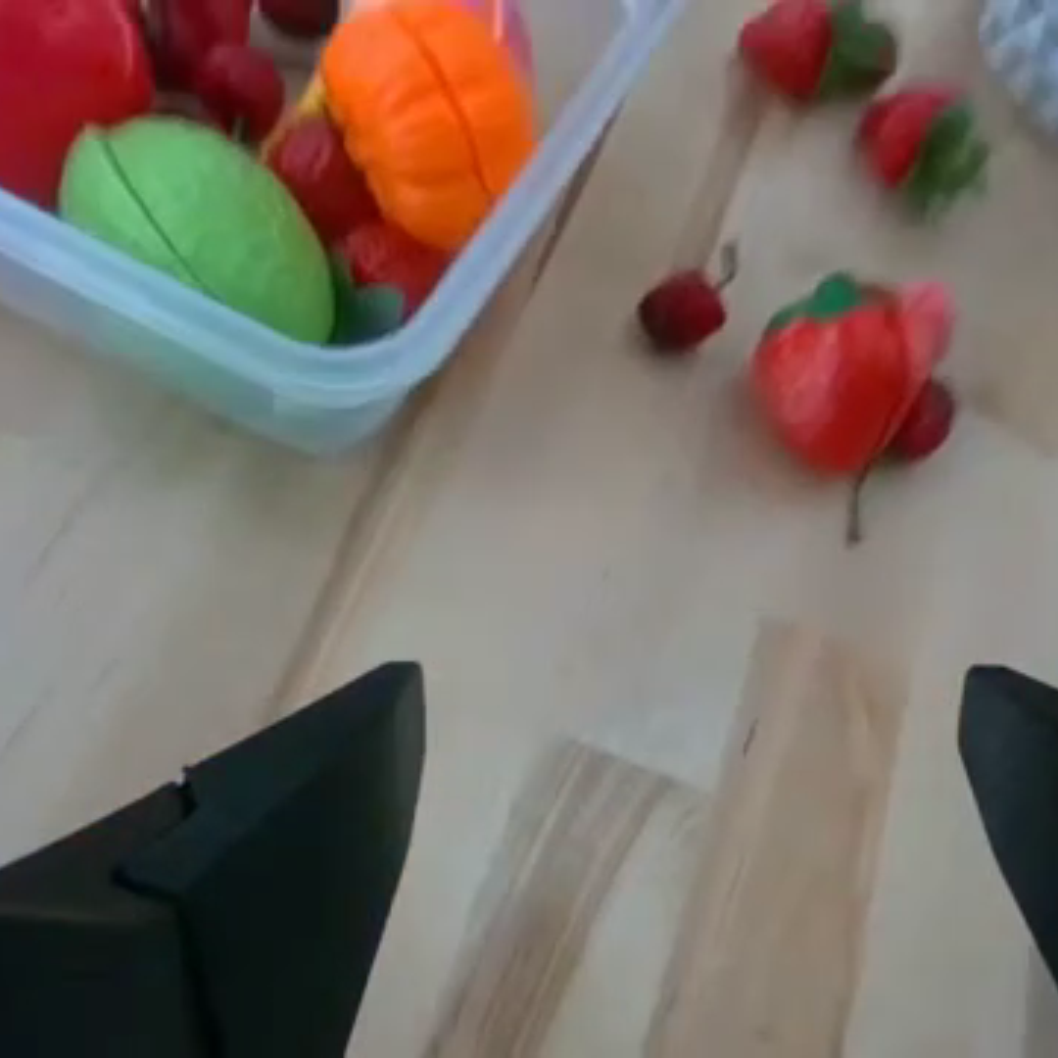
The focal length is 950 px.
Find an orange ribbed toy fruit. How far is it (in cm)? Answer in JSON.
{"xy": [421, 83], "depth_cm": 20.1}
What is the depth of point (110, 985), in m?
0.051
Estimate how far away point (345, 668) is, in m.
0.214
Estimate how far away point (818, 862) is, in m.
0.227
